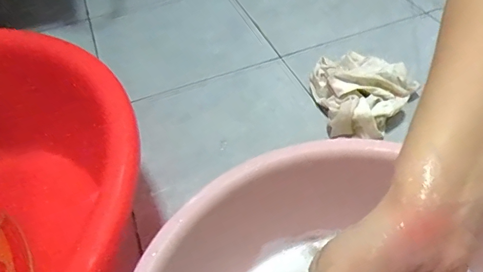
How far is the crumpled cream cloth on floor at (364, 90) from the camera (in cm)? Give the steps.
Endpoints: (309, 84), (420, 85)
Physical span: about 16.1 cm
Span in pixels = sqrt((420 - 309)^2 + (85 - 84)^2) = 111 px
Focal length: about 410 px
Depth = focal length * physical span / span in pixels = 410 * 16.1 / 111 = 59.5 cm
